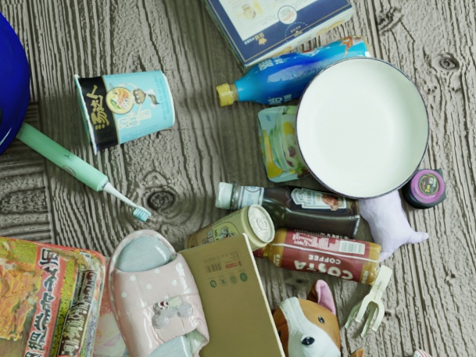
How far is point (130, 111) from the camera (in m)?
0.925
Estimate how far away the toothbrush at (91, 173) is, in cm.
100.7
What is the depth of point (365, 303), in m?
0.964
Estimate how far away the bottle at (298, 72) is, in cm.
100.8
